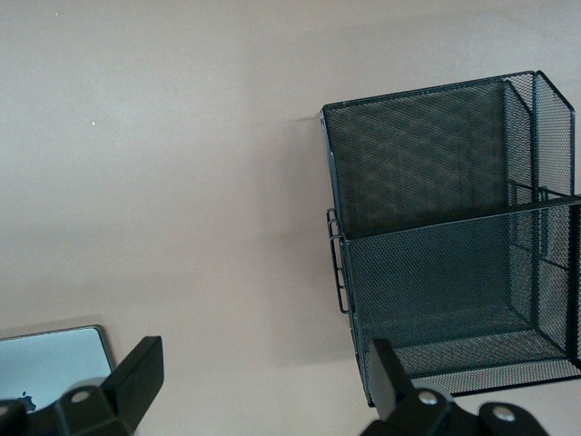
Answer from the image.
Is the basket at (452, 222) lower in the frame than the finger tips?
No.
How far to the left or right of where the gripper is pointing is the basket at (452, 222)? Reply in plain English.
Best guess: 169 millimetres right.
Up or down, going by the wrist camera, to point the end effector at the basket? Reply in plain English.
Shift up.
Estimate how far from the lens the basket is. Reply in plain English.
About 342 millimetres from the camera.
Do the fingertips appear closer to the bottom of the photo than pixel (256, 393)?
No.
